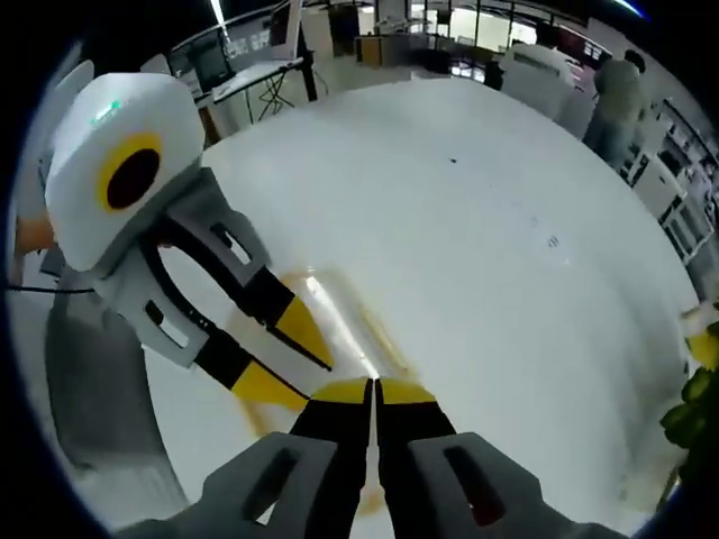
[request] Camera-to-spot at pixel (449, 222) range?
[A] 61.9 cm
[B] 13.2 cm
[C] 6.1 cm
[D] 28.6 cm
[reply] D
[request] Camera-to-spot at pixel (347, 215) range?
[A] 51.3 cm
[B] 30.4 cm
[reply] B
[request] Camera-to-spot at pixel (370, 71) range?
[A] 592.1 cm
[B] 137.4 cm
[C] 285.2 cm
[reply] C
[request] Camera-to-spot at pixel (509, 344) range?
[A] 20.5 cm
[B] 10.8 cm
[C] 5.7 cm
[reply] A
